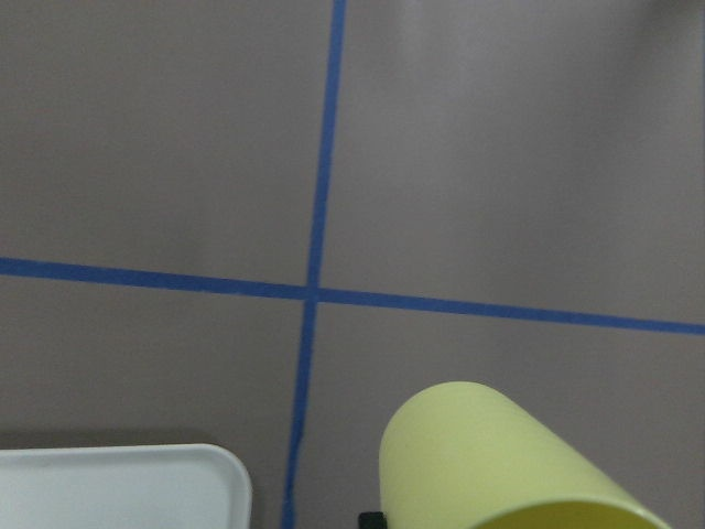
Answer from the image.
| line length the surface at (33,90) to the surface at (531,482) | 340 millimeters |
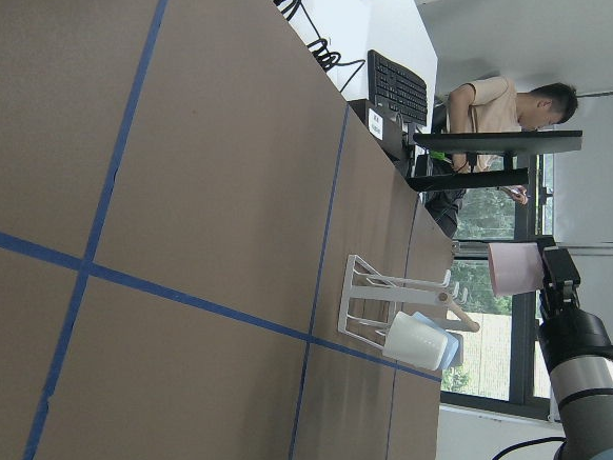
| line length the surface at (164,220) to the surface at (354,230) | 447 millimeters |
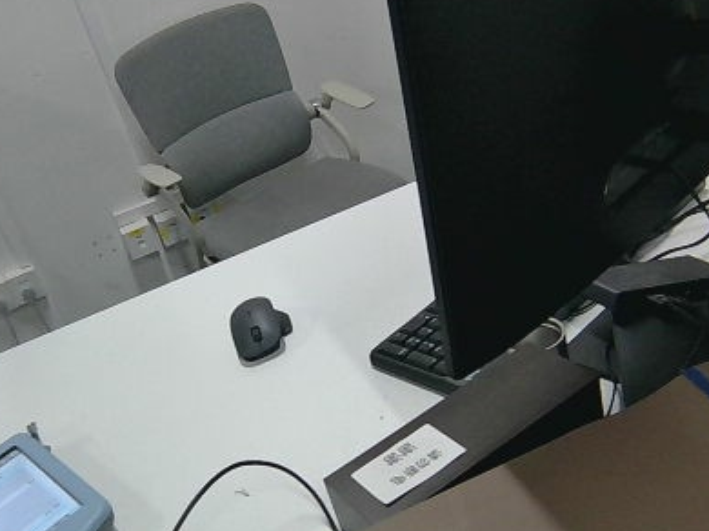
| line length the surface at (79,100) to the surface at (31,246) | 432 millimeters |
